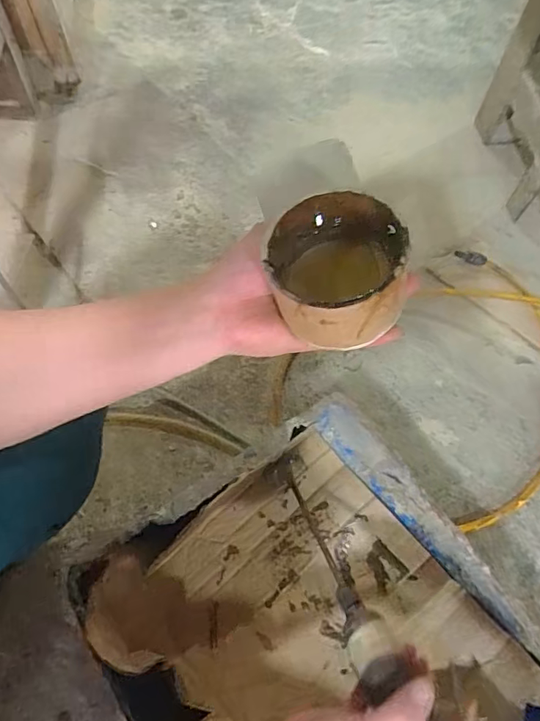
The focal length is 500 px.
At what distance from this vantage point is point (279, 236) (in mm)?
310

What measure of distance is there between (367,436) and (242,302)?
1.044 feet

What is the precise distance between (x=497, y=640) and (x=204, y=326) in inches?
19.10

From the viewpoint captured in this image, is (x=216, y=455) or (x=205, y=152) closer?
(x=216, y=455)

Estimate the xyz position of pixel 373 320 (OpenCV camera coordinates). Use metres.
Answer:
(0.060, -0.023, 0.291)

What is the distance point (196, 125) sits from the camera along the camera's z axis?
96.3cm

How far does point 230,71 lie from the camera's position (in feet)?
3.443

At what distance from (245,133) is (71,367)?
0.797m

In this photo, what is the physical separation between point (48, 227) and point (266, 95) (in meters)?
0.518

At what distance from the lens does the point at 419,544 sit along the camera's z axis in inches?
23.44

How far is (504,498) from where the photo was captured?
0.671 m

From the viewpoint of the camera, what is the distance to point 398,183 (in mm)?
929

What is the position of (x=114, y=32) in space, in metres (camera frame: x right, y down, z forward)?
(-0.343, -0.720, 1.093)

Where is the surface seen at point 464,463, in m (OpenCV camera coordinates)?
(0.270, 0.143, 0.691)

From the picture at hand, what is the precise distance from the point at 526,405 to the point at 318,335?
21.77 inches

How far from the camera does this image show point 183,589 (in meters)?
0.601

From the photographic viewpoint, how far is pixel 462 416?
72.1 centimetres

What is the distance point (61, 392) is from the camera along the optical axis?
306 mm

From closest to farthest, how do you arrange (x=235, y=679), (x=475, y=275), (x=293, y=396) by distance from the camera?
(x=235, y=679) < (x=293, y=396) < (x=475, y=275)

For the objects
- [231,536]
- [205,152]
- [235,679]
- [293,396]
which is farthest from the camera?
[205,152]

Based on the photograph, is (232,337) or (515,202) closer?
(232,337)

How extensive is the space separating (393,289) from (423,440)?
47.4 cm

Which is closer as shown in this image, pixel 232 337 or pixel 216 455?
pixel 232 337
